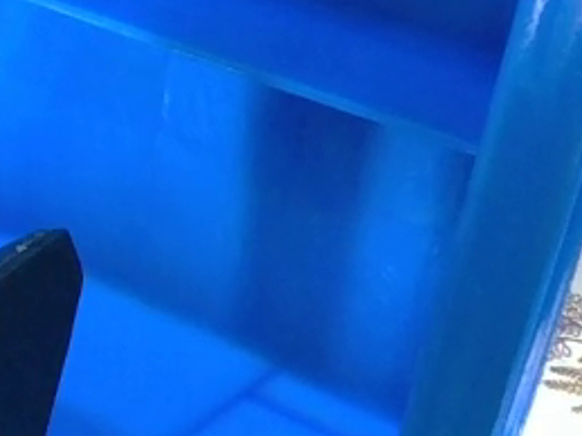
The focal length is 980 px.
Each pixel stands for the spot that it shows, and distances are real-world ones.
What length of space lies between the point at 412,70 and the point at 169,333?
0.10 meters

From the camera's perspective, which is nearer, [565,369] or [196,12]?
[196,12]

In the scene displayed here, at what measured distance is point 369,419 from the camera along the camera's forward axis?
21.1 centimetres

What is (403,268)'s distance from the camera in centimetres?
20.2

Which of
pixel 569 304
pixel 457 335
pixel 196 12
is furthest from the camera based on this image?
pixel 569 304

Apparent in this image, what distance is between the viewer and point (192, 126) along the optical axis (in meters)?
0.22

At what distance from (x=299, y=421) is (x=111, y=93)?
85 mm

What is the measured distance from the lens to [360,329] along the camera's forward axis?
21.0 cm

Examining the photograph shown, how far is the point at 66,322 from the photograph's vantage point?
0.15m

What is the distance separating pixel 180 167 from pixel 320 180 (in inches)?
1.37

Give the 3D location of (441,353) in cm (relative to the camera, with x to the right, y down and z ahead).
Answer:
(1.7, 1.5, 11.2)

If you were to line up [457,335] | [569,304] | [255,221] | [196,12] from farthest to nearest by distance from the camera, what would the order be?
[255,221] → [569,304] → [196,12] → [457,335]

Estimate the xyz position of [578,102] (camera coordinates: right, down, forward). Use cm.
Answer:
(2.9, -1.2, 9.7)

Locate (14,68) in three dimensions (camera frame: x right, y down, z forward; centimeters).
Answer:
(-6.6, -3.6, 23.5)

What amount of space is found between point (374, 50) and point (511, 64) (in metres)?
0.07

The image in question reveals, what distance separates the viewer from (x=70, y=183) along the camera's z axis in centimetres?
23.6

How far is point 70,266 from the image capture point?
0.15 metres

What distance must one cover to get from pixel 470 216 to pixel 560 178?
11mm

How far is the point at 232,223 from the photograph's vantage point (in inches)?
8.58

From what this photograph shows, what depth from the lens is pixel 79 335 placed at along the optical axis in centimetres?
21.9

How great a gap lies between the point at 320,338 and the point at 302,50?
3.20 inches

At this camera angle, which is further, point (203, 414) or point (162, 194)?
point (162, 194)
